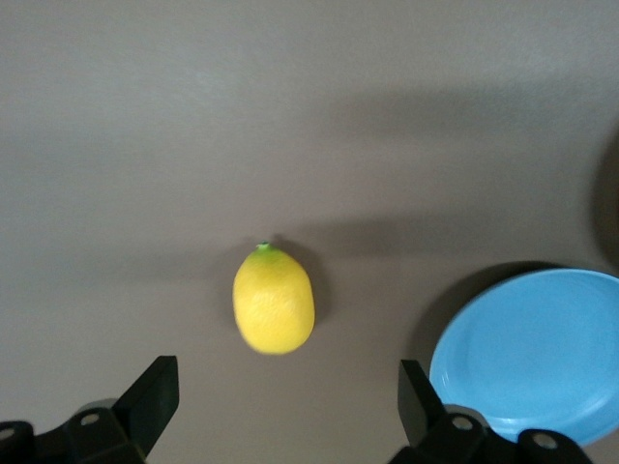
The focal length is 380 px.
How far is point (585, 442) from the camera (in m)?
0.350
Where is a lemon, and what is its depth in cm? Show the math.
Pixel: (274, 301)
Edges: (274, 246), (274, 355)
Size in the image = 355 - 246 = 109 px
True size ≈ 8.4 cm
Distance = focal length * true size / size in the image = 380 * 8.4 / 109 = 29.3 cm
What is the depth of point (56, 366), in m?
0.361
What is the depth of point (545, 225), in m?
0.305
